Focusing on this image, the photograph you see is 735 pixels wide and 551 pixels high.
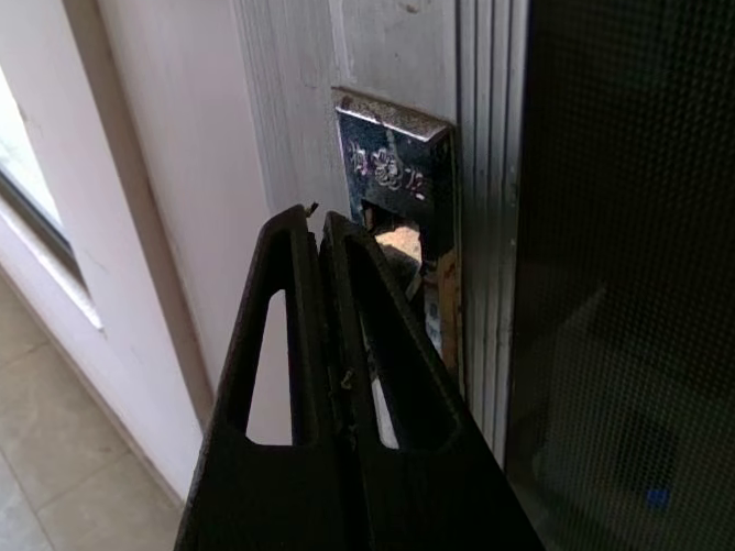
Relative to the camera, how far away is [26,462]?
181.4 centimetres

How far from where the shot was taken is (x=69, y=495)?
5.643 ft

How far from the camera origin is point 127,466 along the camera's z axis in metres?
1.75

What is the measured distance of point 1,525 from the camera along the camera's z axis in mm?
1679

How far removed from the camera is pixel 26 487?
5.755 feet
